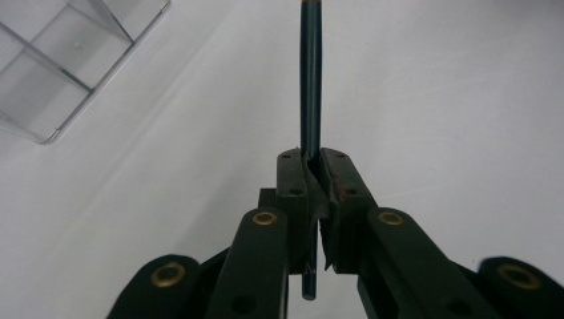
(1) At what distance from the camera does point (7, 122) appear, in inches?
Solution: about 6.9 in
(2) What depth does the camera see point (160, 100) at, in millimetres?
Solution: about 183 mm
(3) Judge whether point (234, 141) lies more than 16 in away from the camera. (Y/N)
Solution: N
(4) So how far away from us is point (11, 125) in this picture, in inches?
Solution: about 6.9 in
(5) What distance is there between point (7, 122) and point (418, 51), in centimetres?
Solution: about 26.7 cm
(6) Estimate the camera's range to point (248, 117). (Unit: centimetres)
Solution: about 18.2 cm
